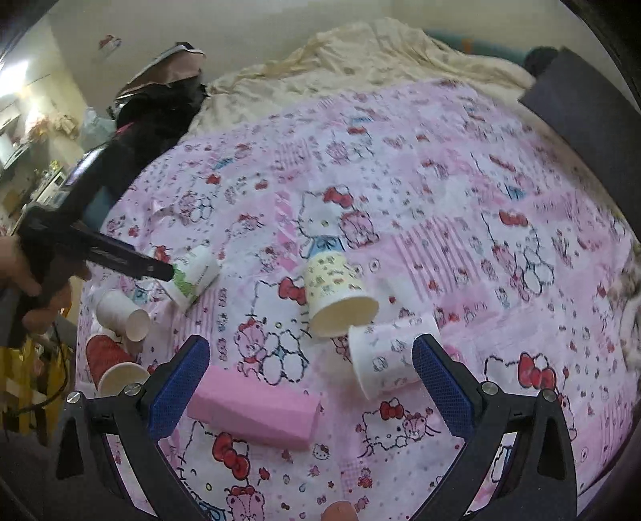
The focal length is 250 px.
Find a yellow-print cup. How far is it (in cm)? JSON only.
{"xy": [339, 301], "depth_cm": 20.9}
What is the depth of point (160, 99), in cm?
75.0
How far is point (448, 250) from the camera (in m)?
0.256
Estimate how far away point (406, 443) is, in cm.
16.7
